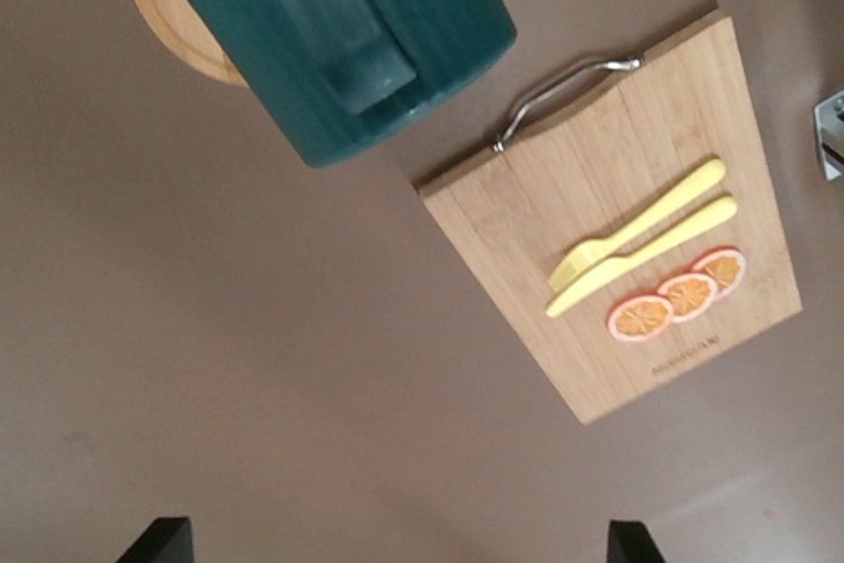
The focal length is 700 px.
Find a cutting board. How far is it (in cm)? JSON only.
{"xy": [576, 174], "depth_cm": 51.0}
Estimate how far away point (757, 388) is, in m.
0.762
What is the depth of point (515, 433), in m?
0.715
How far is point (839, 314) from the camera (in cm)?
71.0
